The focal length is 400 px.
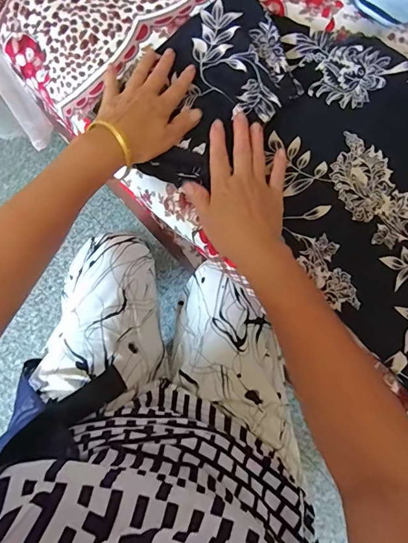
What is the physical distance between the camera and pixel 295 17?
468mm

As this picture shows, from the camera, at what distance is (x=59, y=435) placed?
44.1 centimetres

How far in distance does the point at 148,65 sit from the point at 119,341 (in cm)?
32.2

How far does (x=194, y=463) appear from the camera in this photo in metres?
0.408

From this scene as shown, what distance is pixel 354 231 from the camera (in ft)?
1.397

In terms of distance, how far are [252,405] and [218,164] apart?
26.8cm

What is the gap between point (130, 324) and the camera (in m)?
0.492

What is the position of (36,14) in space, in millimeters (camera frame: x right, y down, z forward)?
(-208, -317, 461)

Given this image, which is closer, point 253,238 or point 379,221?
point 253,238

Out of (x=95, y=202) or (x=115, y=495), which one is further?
(x=95, y=202)

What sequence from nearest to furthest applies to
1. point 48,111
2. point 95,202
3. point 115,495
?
1. point 115,495
2. point 48,111
3. point 95,202

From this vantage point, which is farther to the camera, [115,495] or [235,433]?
[235,433]

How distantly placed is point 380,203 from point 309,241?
94mm

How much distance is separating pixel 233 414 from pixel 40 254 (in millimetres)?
269

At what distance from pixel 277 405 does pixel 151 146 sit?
0.320 meters

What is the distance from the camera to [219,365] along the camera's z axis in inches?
18.97

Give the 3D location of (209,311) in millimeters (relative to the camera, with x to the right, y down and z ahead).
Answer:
(8, 47, 497)

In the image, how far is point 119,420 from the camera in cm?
44.9

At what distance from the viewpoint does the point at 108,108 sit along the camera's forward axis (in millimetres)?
405

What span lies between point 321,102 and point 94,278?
341 millimetres

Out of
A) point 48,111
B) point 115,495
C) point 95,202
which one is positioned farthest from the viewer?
point 95,202

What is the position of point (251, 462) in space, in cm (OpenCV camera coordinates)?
(4.9, 19.0, 43.2)

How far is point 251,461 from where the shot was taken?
43.3 cm
